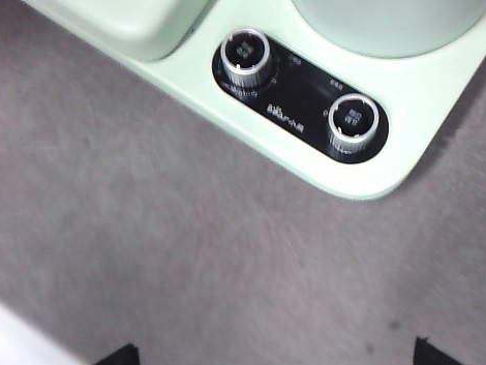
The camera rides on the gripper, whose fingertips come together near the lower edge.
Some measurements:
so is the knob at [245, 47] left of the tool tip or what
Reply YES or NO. YES
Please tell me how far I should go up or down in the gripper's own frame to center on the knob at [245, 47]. Move the gripper 83 millimetres up.
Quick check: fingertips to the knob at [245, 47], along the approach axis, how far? 233 millimetres or so.
